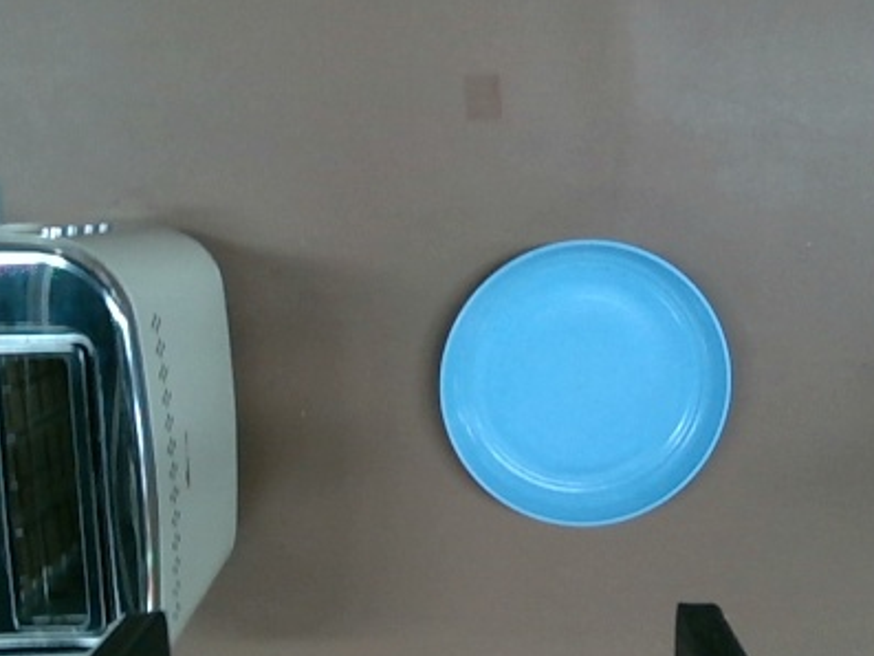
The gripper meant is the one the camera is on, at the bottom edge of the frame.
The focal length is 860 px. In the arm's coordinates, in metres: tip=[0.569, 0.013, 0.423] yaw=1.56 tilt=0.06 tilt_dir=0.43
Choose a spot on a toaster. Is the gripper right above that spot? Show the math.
Toaster: at (27, 395)
Spot straight below the gripper: (452, 305)
Error right in the image ≈ -0.210 m
Error up in the image ≈ -0.015 m
Image right, in the arm's axes = (cos(yaw), sin(yaw)) = (cos(1.56), sin(1.56)) = (0.011, 1.000)
Image up, in the arm's axes = (-sin(yaw), cos(yaw)) = (-1.000, 0.011)
Move = error right · image right + error up · image up = -0.210 · (0.011, 1.000) + (-0.015) · (-1.000, 0.011) = (0.013, -0.210) m
Goal = tip + move = (0.569, 0.013) + (0.013, -0.210) = (0.582, -0.197) m
Length of the move = √(0.013² + (-0.210)²) = 0.210 m
Lined up (within 0.02 m)? 0.210 ≥ 0.02, so no
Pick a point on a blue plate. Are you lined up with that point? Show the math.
Blue plate: at (586, 362)
Spot straight below the gripper: (452, 305)
Error right in the image ≈ 0.091 m
Error up in the image ≈ -0.041 m
Image right, in the arm's axes = (cos(yaw), sin(yaw)) = (cos(1.56), sin(1.56)) = (0.011, 1.000)
Image up, in the arm's axes = (-sin(yaw), cos(yaw)) = (-1.000, 0.011)
Move = error right · image right + error up · image up = 0.091 · (0.011, 1.000) + (-0.041) · (-1.000, 0.011) = (0.042, 0.091) m
Goal = tip + move = (0.569, 0.013) + (0.042, 0.091) = (0.611, 0.104) m
Length of the move = √(0.042² + 0.091²) = 0.100 m
Lined up (within 0.02 m)? 0.100 ≥ 0.02, so no
